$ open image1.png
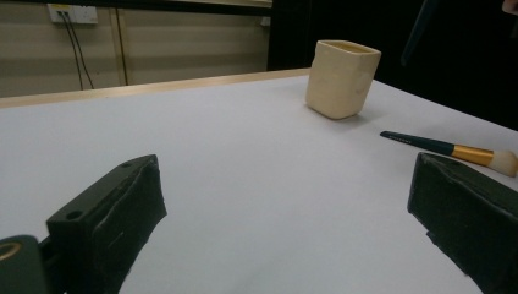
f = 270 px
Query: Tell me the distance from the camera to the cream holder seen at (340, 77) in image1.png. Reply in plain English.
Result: From the lens, the cream holder seen at (340, 77) in image1.png is about 39.5 centimeters away.
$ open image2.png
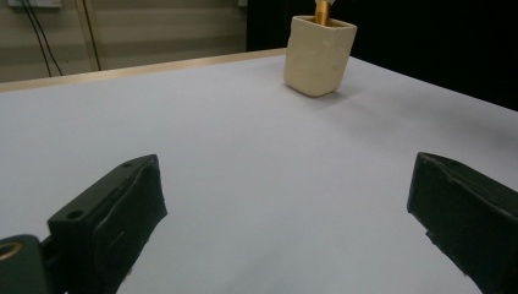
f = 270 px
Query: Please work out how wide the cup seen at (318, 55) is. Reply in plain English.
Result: Side to side, the width of the cup seen at (318, 55) is about 9.7 centimeters.
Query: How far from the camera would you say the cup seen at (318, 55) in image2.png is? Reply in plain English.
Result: From where the picture was taken, the cup seen at (318, 55) in image2.png is about 39.1 centimeters away.
